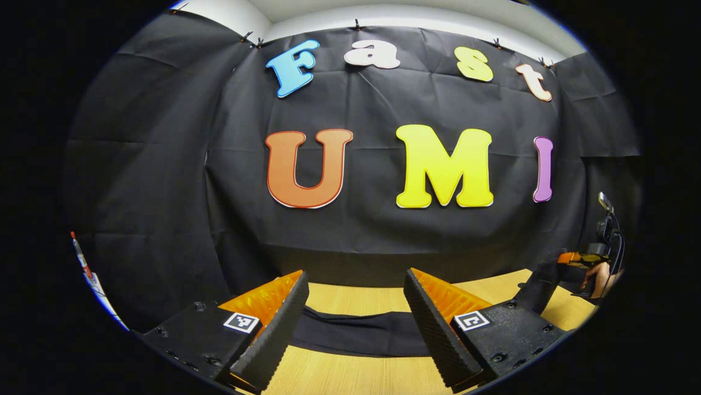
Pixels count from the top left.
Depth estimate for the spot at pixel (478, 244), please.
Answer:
56.7 centimetres
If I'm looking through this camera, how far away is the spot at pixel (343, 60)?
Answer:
64.5 centimetres
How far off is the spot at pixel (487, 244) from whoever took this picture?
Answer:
56.4 centimetres
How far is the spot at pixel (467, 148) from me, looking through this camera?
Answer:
56.8 centimetres
